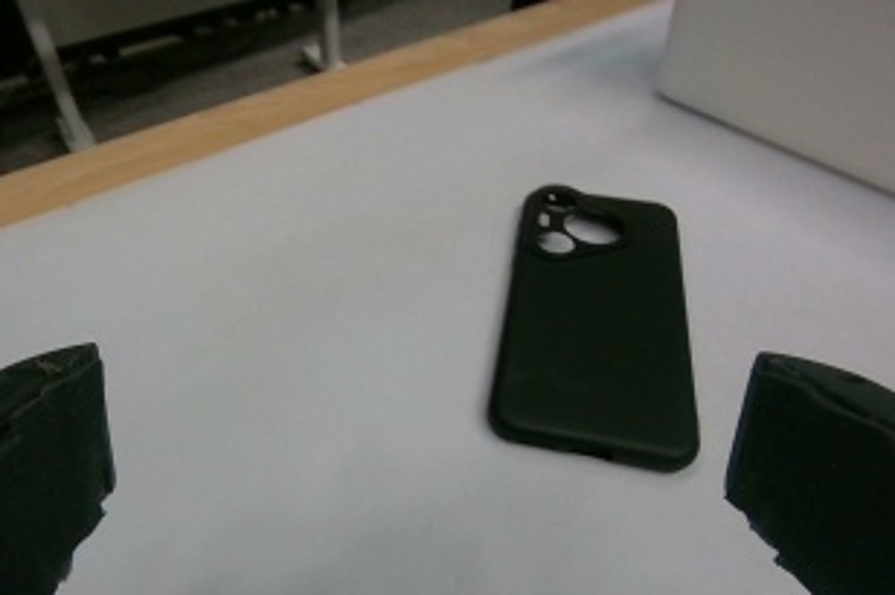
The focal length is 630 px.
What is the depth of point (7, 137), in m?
1.706
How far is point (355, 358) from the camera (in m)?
0.276
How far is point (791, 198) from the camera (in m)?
0.344
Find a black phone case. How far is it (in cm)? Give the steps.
Location: (594, 378)
Opposite edges: (508, 311), (685, 340)
Span in the image = √((685 − 508)² + (340 − 311)²) = 179 px
Actual span ≈ 7.4 cm
Distance from the camera = focal length × actual span ÷ span in the image = 630 × 7.4 ÷ 179 = 26.0 cm
